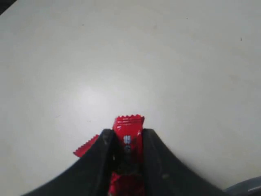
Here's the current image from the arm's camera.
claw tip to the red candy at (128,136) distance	0.6 inches
